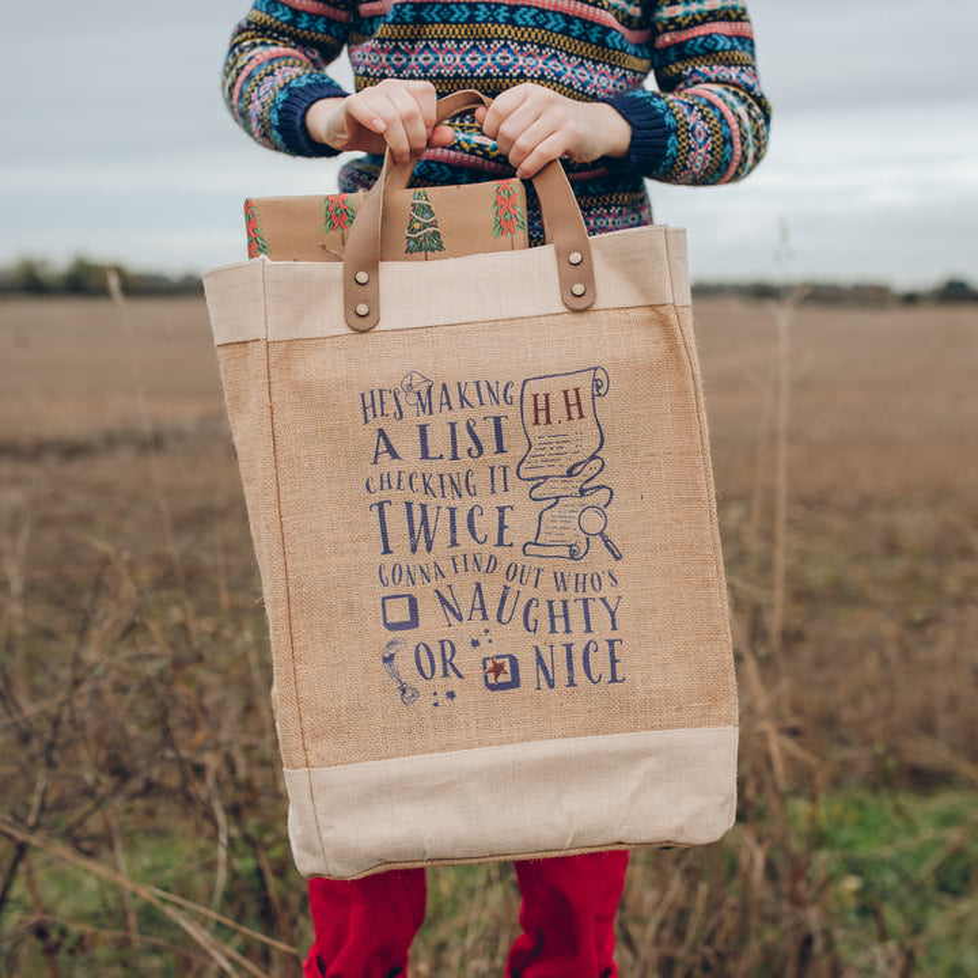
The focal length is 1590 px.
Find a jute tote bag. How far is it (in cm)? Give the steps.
Location: (482, 545)
Endpoints: (450, 99), (537, 855)
Apparent size = √((537 − 450)² + (855 − 99)²) = 761 px
Actual size ≈ 59.0 cm
Depth = focal length × actual size / apparent size = 1590 × 59.0 / 761 = 123.3 cm
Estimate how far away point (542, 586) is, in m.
1.23
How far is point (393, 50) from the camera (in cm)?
131.4
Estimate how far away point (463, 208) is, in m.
1.25
